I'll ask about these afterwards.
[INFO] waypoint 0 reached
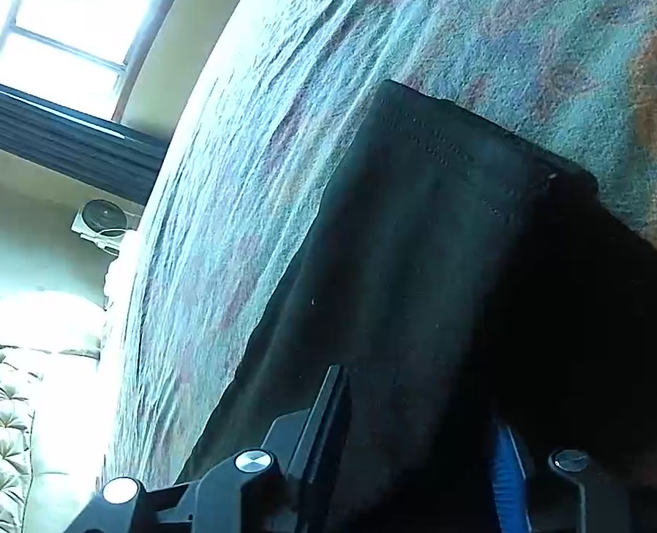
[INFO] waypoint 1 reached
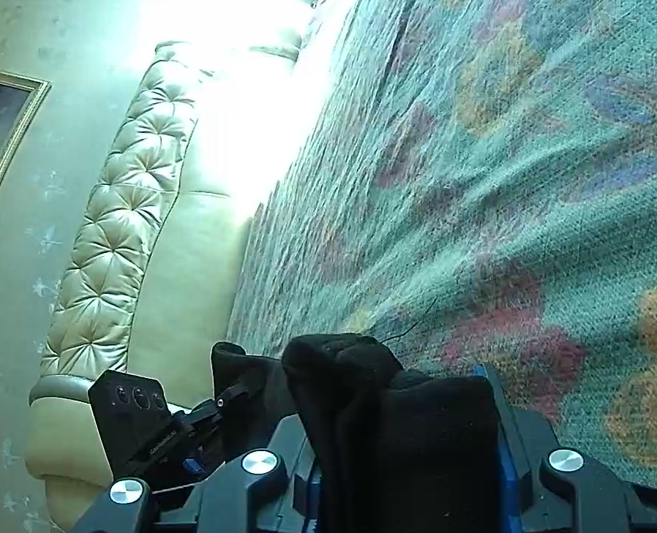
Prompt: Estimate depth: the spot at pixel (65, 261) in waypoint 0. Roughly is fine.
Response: 2.5 m or so.

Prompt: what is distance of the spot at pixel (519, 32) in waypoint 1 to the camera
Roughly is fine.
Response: Looks like 0.2 m.

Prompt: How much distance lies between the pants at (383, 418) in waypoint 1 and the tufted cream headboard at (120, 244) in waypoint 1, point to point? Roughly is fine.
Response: It comes to 1.3 m.

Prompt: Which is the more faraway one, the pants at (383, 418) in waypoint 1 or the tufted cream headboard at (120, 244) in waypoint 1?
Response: Farther: the tufted cream headboard

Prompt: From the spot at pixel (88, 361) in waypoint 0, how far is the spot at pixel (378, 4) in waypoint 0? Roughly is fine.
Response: Approximately 1.9 m.

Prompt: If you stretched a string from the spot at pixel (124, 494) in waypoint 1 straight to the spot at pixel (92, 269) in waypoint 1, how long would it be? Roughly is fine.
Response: Roughly 1.3 m.

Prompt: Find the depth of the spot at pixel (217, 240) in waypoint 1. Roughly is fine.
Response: The depth is 1.3 m.

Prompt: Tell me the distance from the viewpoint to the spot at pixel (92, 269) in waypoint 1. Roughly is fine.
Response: 1.2 m from the camera.

